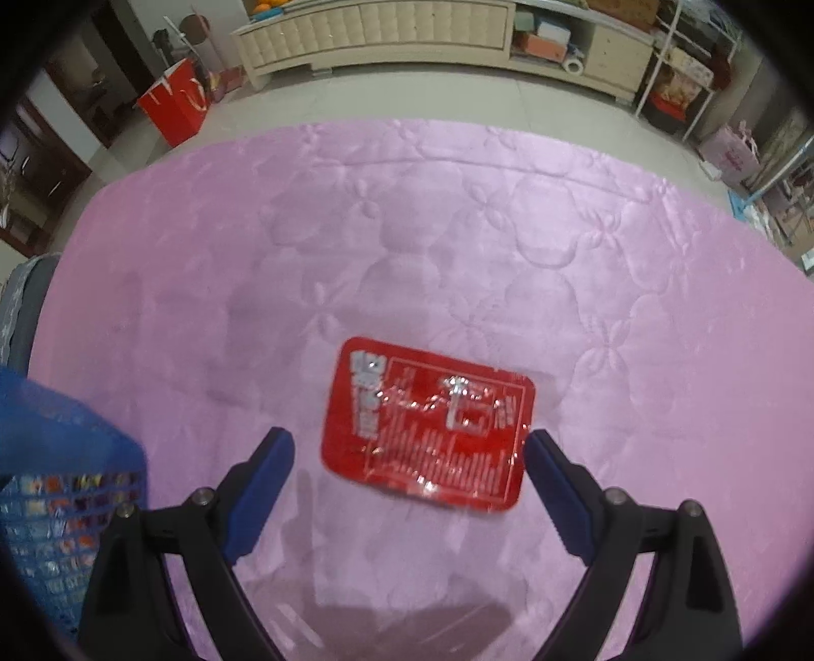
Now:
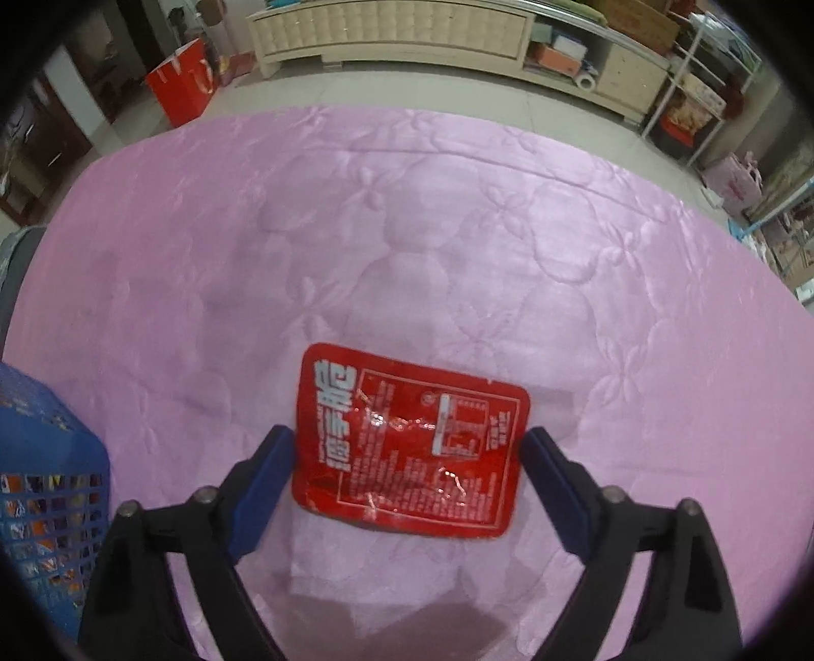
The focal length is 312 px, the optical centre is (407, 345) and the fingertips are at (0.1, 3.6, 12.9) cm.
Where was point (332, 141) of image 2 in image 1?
[329, 158]
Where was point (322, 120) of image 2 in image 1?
[317, 138]
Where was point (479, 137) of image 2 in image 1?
[462, 140]
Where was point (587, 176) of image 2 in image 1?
[567, 166]
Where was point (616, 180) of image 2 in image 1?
[595, 166]
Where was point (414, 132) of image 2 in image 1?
[402, 142]
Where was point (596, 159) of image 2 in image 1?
[575, 148]
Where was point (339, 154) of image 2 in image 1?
[336, 169]
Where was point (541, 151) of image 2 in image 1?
[521, 147]
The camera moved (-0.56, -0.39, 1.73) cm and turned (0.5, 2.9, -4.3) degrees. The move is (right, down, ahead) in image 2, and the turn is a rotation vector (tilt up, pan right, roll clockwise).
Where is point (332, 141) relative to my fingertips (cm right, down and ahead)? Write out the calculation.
In image 1: (329, 158)
Lens distortion: too large to triangulate
Depth ≈ 14.1 cm
Right of the camera ≈ -4.1 cm
Down from the camera ≈ -11.2 cm
Offset = (right, down, depth) − fingertips = (-4.1, -11.2, 14.1) − (0.1, 3.6, 12.9) = (-4.2, -14.8, 1.2) cm
Between the fingers? no
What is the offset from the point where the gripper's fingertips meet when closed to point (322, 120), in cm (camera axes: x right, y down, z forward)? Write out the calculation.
In image 1: (317, 138)
Lens distortion: too large to triangulate
Depth ≈ 14.8 cm
Right of the camera ≈ -5.2 cm
Down from the camera ≈ -13.7 cm
Offset = (right, down, depth) − fingertips = (-5.2, -13.7, 14.8) − (0.1, 3.6, 12.9) = (-5.3, -17.3, 1.9) cm
Between the fingers? no
